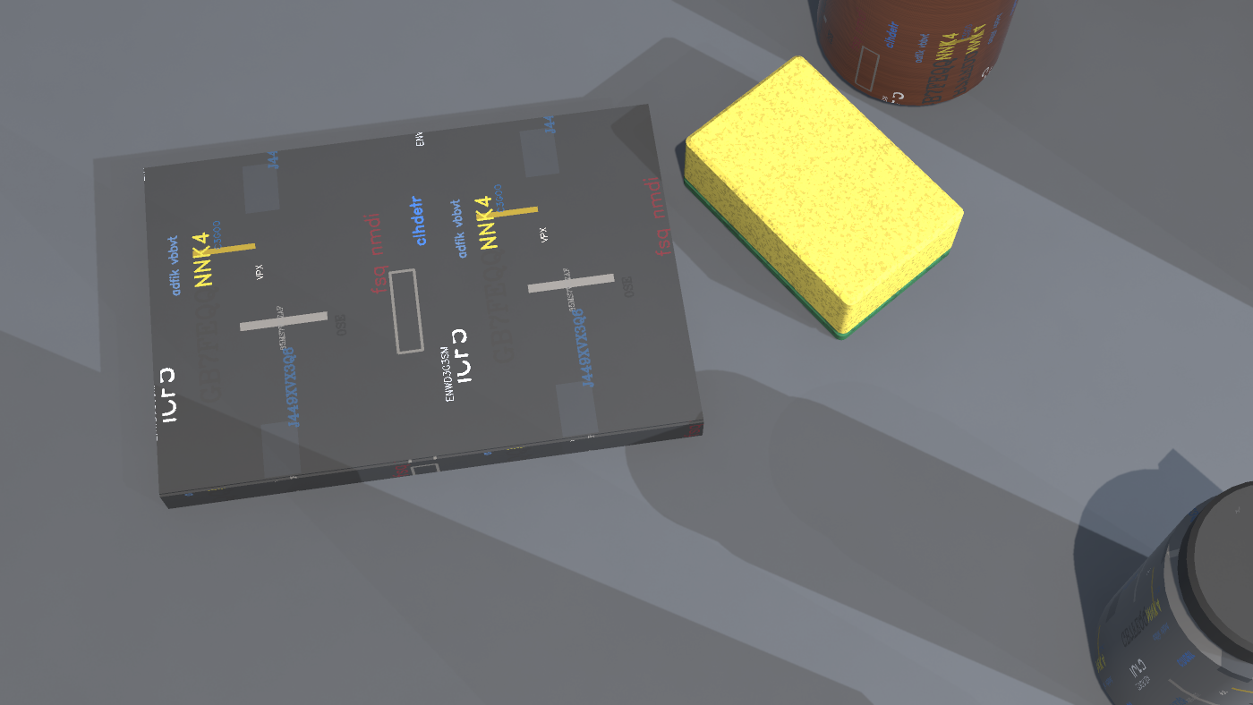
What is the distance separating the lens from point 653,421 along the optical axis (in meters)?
0.75

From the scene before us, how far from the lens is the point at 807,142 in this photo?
773 mm

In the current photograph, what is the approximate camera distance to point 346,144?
2.621 feet

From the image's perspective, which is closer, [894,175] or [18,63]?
[894,175]

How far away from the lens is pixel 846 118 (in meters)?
0.78

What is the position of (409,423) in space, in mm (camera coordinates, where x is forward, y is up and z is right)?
(747, -29, -89)

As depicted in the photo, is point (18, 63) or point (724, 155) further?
point (18, 63)

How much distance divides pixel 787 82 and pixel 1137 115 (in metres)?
0.17

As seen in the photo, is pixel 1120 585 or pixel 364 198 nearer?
pixel 1120 585

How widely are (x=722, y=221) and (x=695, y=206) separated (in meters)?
0.01

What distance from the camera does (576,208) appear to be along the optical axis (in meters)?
0.79

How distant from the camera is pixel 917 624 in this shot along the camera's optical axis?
0.73m

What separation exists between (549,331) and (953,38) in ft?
0.69

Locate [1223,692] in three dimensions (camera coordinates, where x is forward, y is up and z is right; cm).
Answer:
(63.5, -11.9, 20.8)

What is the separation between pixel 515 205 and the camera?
78.7 centimetres

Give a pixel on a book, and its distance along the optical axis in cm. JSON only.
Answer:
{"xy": [413, 306], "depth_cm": 76.8}

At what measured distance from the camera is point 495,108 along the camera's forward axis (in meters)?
0.82

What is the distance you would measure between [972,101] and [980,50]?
0.04m
